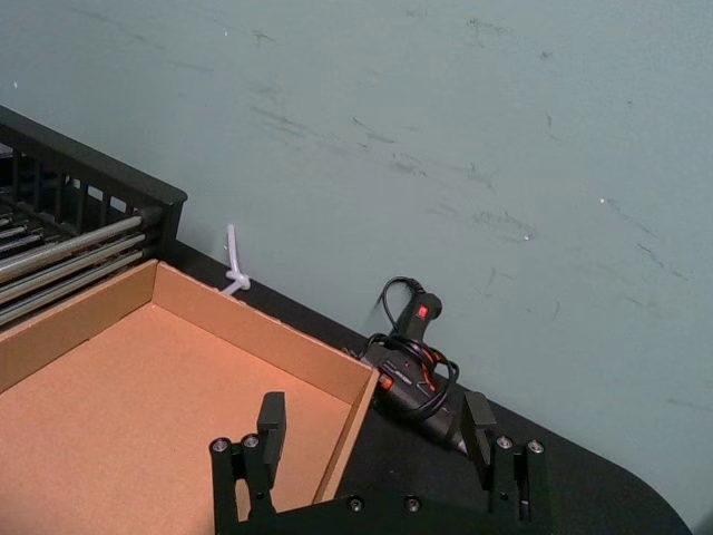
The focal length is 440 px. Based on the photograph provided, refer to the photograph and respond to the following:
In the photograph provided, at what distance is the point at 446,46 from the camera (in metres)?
0.337

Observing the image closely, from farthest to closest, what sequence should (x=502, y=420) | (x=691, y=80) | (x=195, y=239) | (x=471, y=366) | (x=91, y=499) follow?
(x=195, y=239) → (x=471, y=366) → (x=502, y=420) → (x=691, y=80) → (x=91, y=499)

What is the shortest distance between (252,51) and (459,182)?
0.702ft

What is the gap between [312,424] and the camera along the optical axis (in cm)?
31.2

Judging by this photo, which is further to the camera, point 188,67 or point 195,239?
point 195,239

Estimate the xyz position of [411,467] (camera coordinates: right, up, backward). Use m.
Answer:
(0.037, -0.138, -0.312)

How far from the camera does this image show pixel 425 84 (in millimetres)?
351

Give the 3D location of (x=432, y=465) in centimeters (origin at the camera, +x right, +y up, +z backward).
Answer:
(5.4, -14.0, -31.9)

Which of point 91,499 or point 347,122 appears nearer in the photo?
point 91,499

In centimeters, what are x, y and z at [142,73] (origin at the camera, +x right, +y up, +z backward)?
(-21.1, 19.6, -42.2)

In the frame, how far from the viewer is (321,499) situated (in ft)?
0.729

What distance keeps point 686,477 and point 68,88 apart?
2.368 feet

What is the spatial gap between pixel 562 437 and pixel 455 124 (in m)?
0.310

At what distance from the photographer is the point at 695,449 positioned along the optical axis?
39.2 cm

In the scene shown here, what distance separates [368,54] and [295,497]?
12.97 inches

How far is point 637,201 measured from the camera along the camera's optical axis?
0.336 metres

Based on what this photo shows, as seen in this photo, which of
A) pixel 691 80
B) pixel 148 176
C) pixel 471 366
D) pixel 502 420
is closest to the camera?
pixel 691 80

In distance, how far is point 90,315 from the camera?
29.7 cm

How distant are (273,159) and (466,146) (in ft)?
0.575

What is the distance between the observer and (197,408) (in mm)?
288

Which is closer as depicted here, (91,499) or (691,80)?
(91,499)

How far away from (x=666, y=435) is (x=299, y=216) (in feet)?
1.289

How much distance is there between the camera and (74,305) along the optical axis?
0.278 metres
